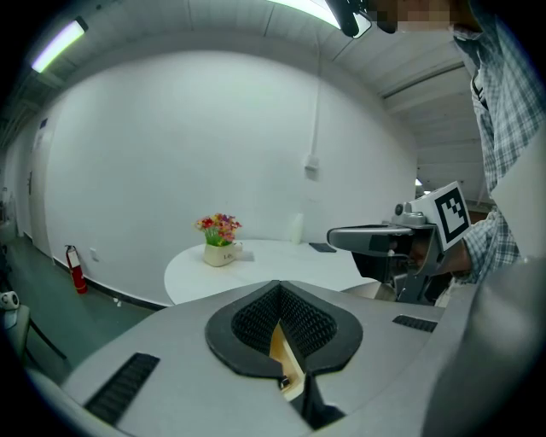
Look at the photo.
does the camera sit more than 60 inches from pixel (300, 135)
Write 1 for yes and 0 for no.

0

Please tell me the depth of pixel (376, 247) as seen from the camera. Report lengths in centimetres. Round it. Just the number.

13

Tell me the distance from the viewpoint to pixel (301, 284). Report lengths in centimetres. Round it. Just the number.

10

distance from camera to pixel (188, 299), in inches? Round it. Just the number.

10

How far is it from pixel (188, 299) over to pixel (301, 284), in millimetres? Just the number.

336

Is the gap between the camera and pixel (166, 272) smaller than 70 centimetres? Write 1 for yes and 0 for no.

1

